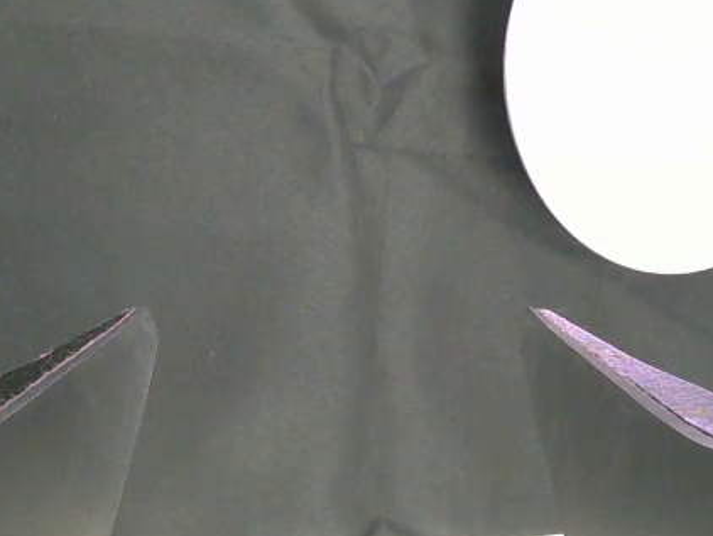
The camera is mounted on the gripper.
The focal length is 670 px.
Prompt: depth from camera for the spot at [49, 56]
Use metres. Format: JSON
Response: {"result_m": 0.259}

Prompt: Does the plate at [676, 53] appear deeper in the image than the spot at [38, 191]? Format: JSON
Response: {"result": true}

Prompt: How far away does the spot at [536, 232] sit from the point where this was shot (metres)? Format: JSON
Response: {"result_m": 0.336}

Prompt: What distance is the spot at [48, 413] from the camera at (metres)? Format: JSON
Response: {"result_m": 0.096}

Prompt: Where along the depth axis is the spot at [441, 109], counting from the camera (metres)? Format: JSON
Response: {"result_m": 0.314}

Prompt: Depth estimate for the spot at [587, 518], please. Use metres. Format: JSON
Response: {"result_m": 0.112}

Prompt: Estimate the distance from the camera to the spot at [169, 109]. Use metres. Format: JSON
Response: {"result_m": 0.275}

